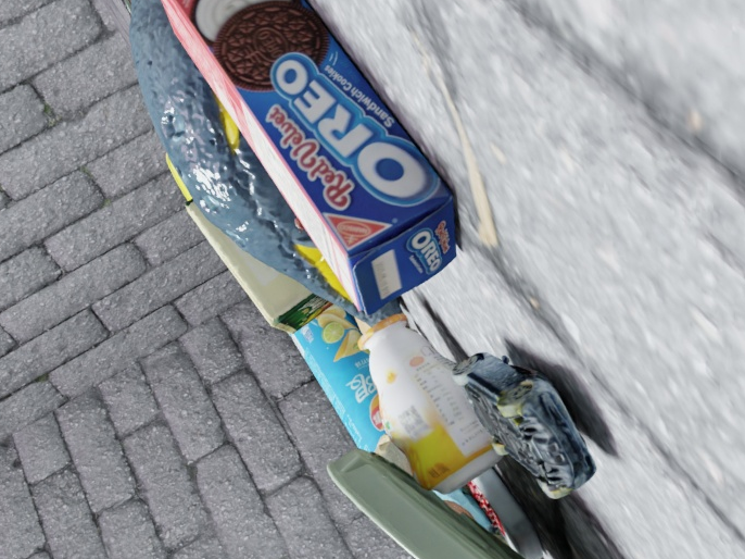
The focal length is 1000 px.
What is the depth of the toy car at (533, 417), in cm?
44.4
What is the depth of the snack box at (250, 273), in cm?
83.7
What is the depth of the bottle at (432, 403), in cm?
60.8
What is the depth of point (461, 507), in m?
0.92
